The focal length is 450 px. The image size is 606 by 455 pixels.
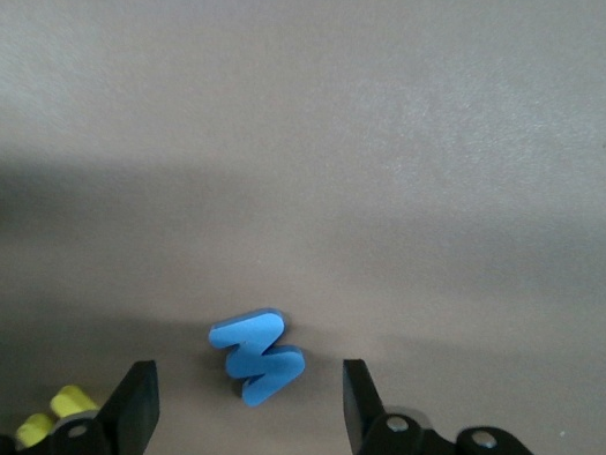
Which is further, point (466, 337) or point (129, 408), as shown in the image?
point (466, 337)

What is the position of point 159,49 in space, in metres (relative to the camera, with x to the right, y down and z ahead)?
(-0.059, -0.073, 0.177)

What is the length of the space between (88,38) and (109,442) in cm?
15.1

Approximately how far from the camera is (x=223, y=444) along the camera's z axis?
8.03 inches

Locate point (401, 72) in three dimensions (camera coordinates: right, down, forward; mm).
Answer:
(40, -64, 184)

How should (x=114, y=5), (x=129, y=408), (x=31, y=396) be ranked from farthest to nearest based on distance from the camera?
(x=31, y=396), (x=114, y=5), (x=129, y=408)

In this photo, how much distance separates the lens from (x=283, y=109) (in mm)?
184

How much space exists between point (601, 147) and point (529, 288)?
0.07m

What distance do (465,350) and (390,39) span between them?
138mm

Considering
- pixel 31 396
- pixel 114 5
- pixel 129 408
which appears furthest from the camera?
pixel 31 396

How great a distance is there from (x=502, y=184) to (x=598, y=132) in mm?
46

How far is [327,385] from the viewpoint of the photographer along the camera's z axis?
0.666ft

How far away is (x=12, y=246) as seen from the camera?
18.5cm

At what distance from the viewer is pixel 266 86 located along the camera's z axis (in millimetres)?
182

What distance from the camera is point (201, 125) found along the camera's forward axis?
7.18 inches

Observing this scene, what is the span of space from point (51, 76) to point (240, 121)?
0.263 ft

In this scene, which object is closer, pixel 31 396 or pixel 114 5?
pixel 114 5

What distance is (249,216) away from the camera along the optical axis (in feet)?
0.62

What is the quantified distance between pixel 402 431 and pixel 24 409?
0.17 metres

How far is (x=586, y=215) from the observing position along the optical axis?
0.20 metres

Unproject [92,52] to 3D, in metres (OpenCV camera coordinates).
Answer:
(-0.086, -0.072, 0.175)

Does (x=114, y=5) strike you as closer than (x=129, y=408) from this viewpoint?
No

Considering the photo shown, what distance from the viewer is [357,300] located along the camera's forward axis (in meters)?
0.20
